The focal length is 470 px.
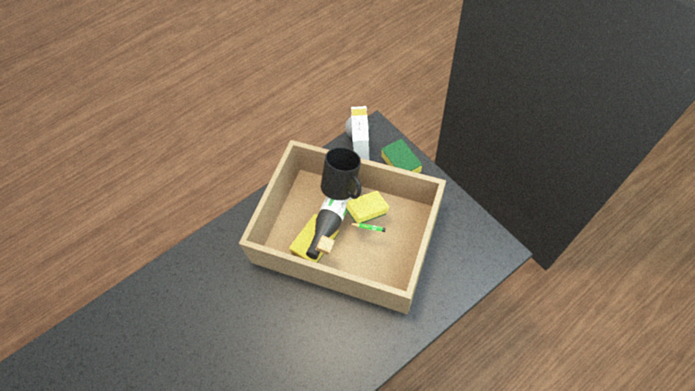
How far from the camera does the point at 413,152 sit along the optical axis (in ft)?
4.277

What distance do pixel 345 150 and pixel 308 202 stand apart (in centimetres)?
20.4

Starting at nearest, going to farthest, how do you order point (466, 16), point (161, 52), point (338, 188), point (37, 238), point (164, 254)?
point (338, 188), point (164, 254), point (466, 16), point (37, 238), point (161, 52)

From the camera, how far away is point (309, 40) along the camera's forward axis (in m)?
2.447

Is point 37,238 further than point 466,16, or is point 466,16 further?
point 37,238

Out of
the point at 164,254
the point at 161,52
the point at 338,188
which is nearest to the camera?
the point at 338,188

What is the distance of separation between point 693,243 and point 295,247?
1566 millimetres

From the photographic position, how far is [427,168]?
50.21 inches

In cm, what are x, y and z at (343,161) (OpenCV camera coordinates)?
(-1.0, -8.1, 114.2)

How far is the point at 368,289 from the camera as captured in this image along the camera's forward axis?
1.030 metres

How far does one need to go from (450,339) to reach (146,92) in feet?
5.968

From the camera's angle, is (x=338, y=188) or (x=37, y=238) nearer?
(x=338, y=188)

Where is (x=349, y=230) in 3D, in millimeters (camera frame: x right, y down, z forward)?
(5, 87, 1198)

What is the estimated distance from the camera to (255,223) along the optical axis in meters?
1.099

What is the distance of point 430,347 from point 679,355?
0.832 m

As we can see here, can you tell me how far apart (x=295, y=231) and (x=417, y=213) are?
12.42 inches

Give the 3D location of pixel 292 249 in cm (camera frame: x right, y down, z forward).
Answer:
(-13.2, 13.0, 114.5)

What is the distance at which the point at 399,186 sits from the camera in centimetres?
118.8

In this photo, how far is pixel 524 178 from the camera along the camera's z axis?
5.050 ft

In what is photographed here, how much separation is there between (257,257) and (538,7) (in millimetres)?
879

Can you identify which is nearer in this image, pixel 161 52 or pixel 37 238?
pixel 37 238

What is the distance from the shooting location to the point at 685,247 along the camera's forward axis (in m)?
1.783

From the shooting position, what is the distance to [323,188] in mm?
1120
